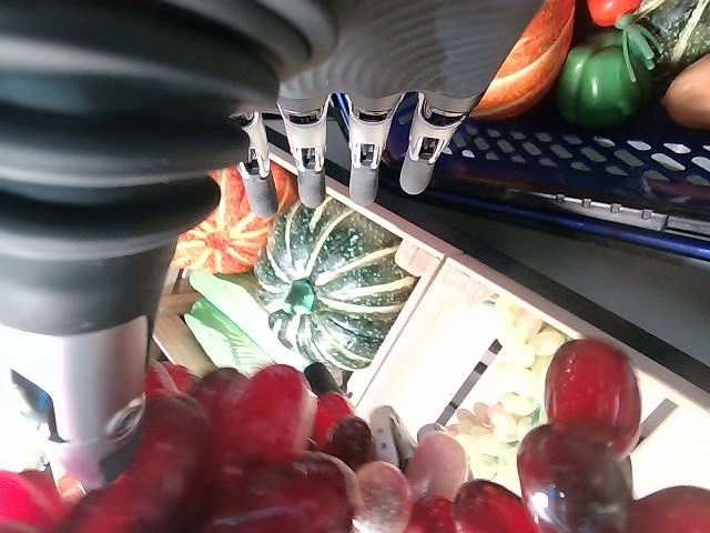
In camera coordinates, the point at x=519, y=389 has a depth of 37.0 cm.
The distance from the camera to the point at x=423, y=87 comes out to 9.0 cm.
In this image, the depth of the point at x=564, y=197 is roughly 31.6 cm.
